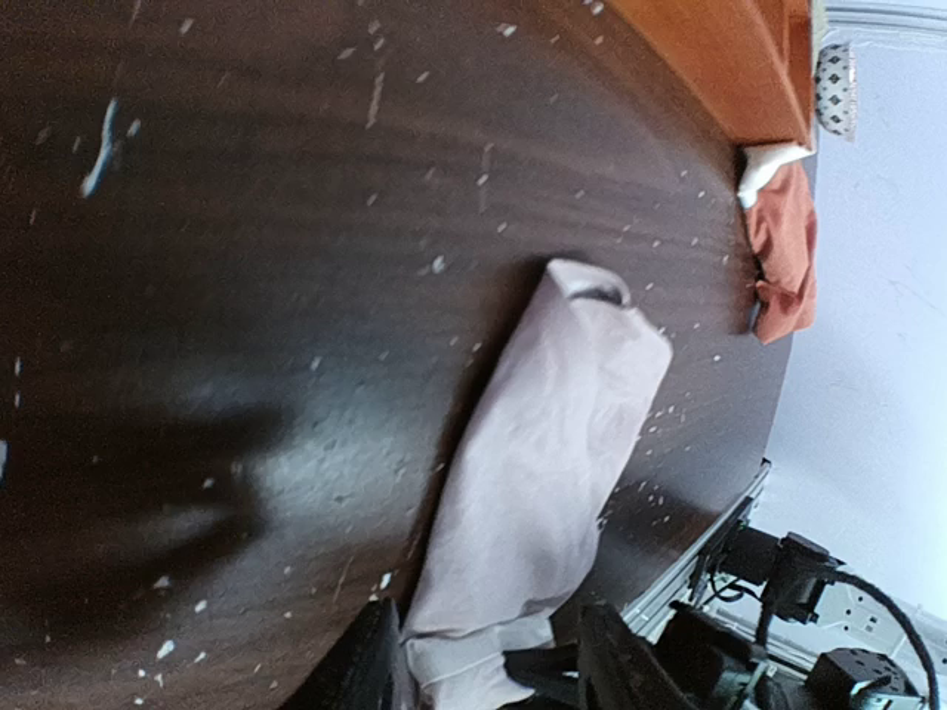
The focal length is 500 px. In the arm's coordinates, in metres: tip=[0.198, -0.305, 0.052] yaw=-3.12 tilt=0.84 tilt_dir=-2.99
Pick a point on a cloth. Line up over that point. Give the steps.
Cloth: pixel (551, 435)
Where the gripper would land: (359, 528)
Error right in the image ≈ 0.066 m
Error up in the image ≈ 0.008 m
Image right, in the arm's axes = (cos(yaw), sin(yaw)) = (cos(-3.12), sin(-3.12)) = (-1.000, -0.022)
Image up, in the arm's axes = (-sin(yaw), cos(yaw)) = (0.022, -1.000)
Move = error right × image right + error up × image up = 0.066 × (-1.000, -0.022) + 0.008 × (0.022, -1.000) = (-0.066, -0.009) m
Goal = tip + move = (0.198, -0.305) + (-0.066, -0.009) = (0.132, -0.314) m
Distance to move = √((-0.066)² + (-0.009)²) = 0.067 m
Lined up before the move (within 0.02 m)? 0.067 ≥ 0.02, so no
